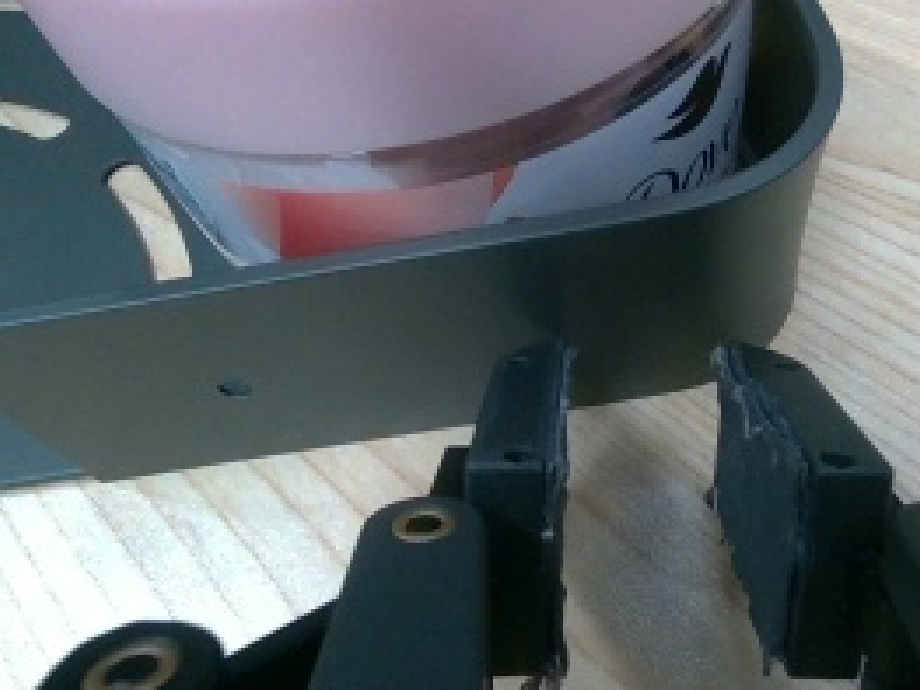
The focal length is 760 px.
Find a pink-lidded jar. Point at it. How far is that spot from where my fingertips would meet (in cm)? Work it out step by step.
Where the fingertips would meet: at (629, 418), depth ≈ 11.2 cm
Pink-lidded jar: at (365, 99), depth ≈ 7.2 cm
Forward = object depth − fingertip depth = 7.2 − 11.2 = -4.0 cm
Right of the fingertips ≈ -2.8 cm
Down from the fingertips ≈ -3.2 cm
Total distance = √(forward² + right² + down²) = √((-4.0)² + (-2.8)² + (-3.2)²) = 5.8 cm
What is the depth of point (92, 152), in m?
0.167
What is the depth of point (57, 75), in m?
0.183
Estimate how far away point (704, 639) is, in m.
0.100
